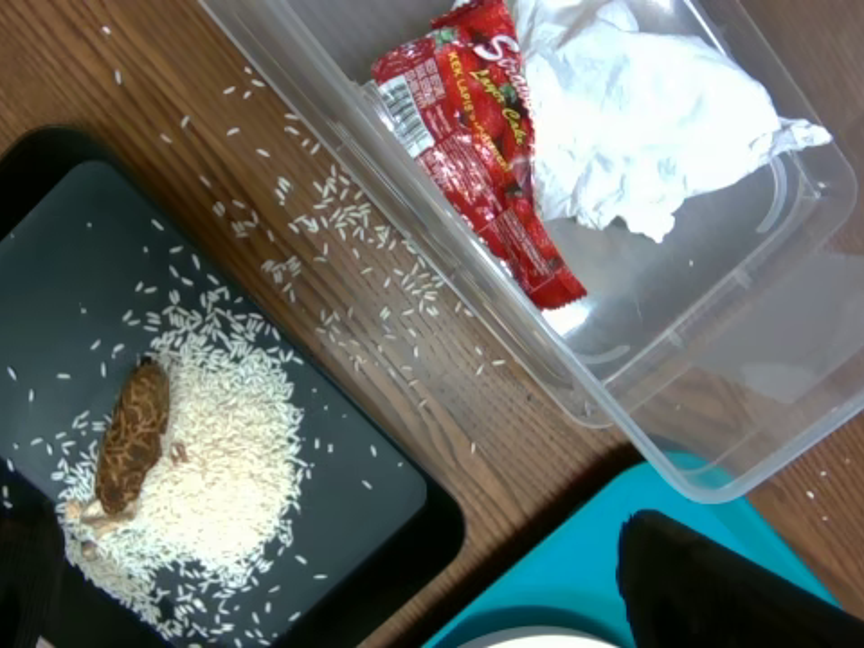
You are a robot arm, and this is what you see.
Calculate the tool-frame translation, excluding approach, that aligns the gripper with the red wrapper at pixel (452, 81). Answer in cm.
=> You'd move 5 centimeters to the right and 6 centimeters up.
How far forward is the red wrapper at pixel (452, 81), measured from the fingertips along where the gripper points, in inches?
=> About 8 inches.
